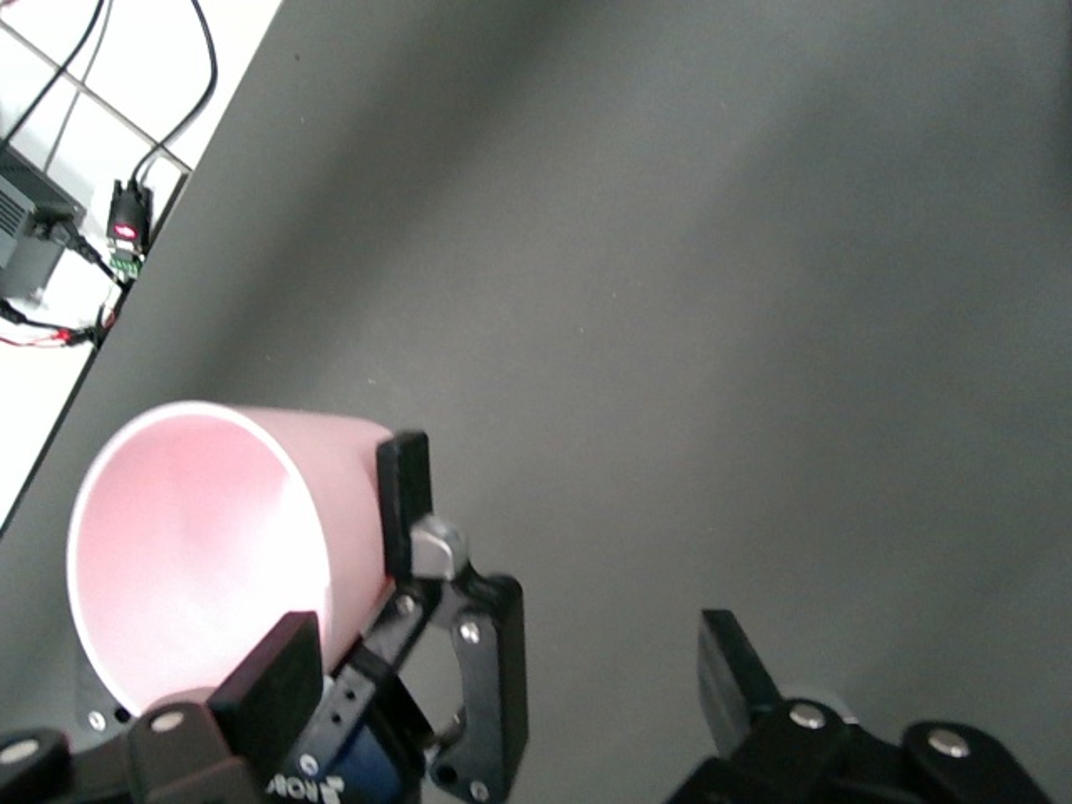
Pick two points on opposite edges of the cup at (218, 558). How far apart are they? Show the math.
Actual span ≈ 8.7 cm
Edge pixels: (66, 558), (384, 558)
Span in the image = 384 - 66 = 318 px
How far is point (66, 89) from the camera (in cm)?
59.0
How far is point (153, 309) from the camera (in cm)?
63.5
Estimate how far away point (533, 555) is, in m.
0.647
